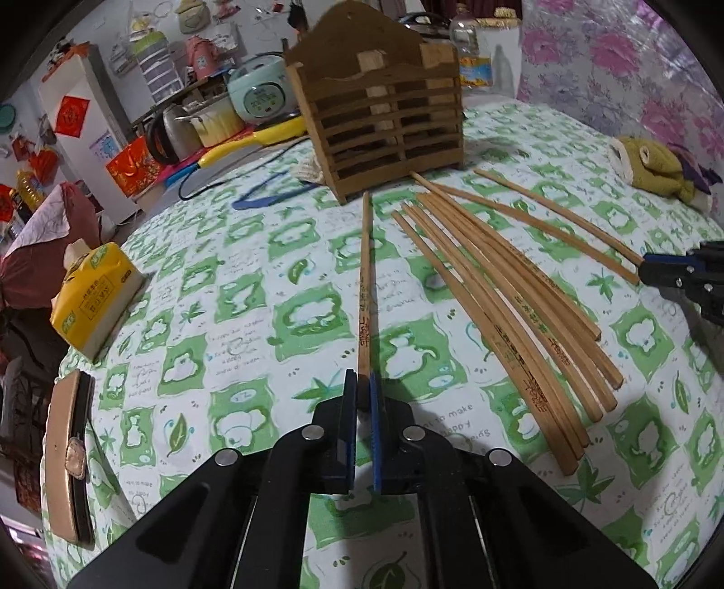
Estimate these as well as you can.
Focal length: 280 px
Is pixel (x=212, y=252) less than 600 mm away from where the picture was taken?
yes
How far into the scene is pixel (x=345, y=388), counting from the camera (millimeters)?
Its depth is about 104 mm.
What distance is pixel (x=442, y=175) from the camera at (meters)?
That's 0.246 m.
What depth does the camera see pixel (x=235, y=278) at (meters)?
It's roughly 0.203 m from the lens.
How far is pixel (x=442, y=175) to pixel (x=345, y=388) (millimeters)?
I'd say 233 mm.
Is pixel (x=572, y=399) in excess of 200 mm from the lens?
no
